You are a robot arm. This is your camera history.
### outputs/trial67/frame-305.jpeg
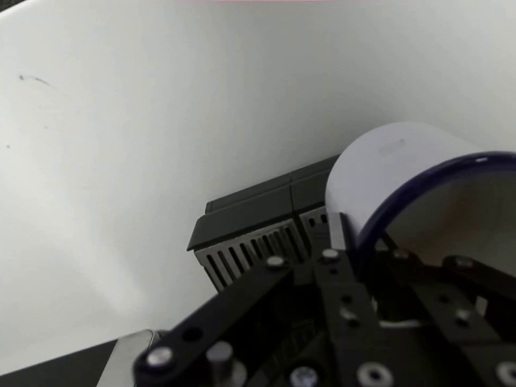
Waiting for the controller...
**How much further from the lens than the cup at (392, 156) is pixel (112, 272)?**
Around 17.7 centimeters.

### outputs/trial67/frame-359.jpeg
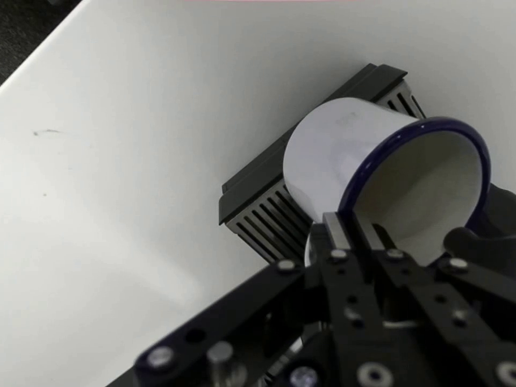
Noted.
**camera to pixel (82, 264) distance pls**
Around 36.6 centimeters.

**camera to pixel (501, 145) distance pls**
Around 34.8 centimeters.

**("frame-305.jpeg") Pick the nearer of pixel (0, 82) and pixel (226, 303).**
Pixel (226, 303).

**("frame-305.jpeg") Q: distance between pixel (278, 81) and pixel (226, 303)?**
Around 19.3 centimeters.

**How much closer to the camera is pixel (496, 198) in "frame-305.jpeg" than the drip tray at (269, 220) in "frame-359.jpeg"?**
9.0 centimeters.

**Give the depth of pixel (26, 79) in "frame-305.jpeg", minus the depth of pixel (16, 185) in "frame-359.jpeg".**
-6.0 centimeters.

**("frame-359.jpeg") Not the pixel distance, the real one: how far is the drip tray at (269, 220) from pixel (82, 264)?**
Around 20.7 centimeters.

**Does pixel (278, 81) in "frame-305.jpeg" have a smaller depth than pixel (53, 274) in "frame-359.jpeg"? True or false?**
True.

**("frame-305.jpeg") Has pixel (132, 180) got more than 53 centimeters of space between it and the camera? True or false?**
False.

